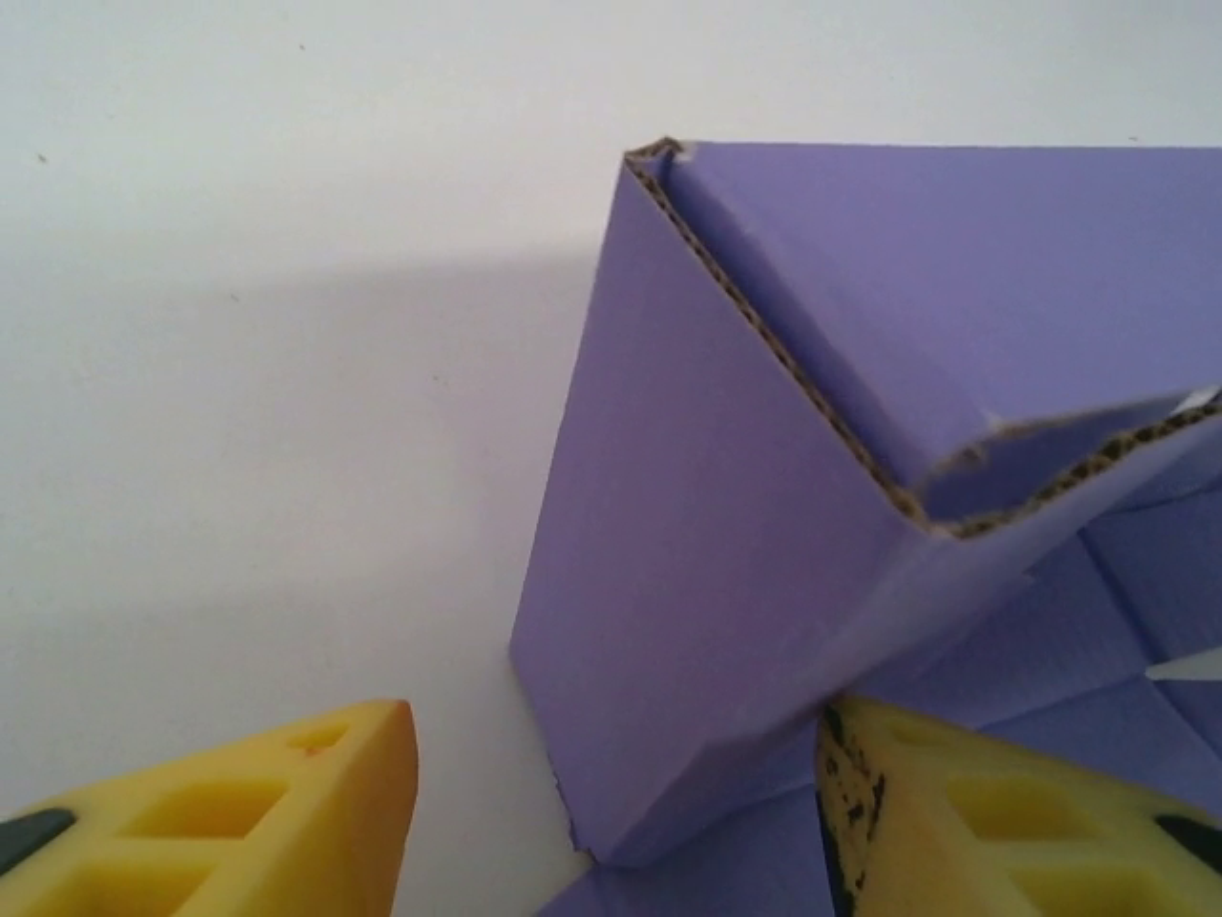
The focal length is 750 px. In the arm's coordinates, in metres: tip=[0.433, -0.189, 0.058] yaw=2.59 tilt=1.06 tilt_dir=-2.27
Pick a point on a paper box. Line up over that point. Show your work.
Paper box: pixel (871, 371)
Spot straight below the gripper: (620, 736)
Error right in the image ≈ 0.003 m
Error up in the image ≈ 0.012 m
Image right, in the arm's axes = (cos(yaw), sin(yaw)) = (cos(2.59), sin(2.59)) = (-0.852, 0.524)
Image up, in the arm's axes = (-sin(yaw), cos(yaw)) = (-0.524, -0.852)
Move = error right × image right + error up × image up = 0.003 × (-0.852, 0.524) + 0.012 × (-0.524, -0.852) = (-0.009, -0.009) m
Target = tip + move = (0.433, -0.189) + (-0.009, -0.009) = (0.424, -0.198) m
Distance to move = √((-0.009)² + (-0.009)²) = 0.013 m
Lined up already (within 0.02 m)? 0.013 < 0.02, so yes
